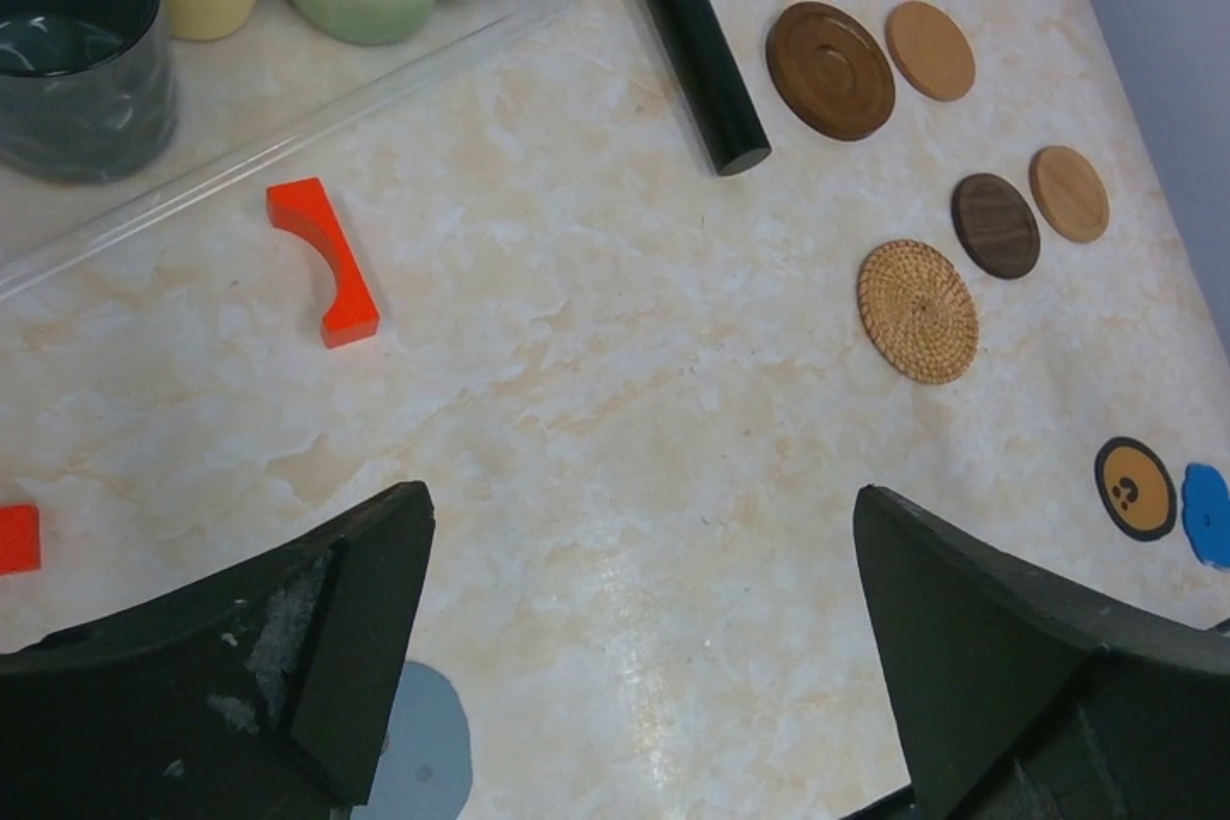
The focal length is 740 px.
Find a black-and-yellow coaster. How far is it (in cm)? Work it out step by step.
Location: (1135, 491)
Edges: (1111, 439), (1160, 537)
Size in the image = sqrt((1160 - 1111)^2 + (537 - 439)^2) = 110 px
Actual size ≈ 8.5 cm
Distance = focal length * actual size / size in the image = 740 * 8.5 / 110 = 57.2 cm
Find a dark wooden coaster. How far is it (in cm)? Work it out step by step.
Location: (995, 222)
Edges: (971, 175), (1020, 275)
Size in the image = sqrt((1020 - 971)^2 + (275 - 175)^2) = 111 px
Actual size ≈ 8.8 cm
Distance = focal length * actual size / size in the image = 740 * 8.8 / 111 = 58.7 cm
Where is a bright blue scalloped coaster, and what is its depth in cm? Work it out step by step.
Location: (1212, 513)
Edges: (1212, 467), (1212, 566)
Size in the image = 566 - 467 = 99 px
Actual size ≈ 8.5 cm
Distance = focal length * actual size / size in the image = 740 * 8.5 / 99 = 63.5 cm
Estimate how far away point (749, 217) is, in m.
0.484
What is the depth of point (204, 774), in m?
0.074
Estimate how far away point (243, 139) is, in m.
0.364
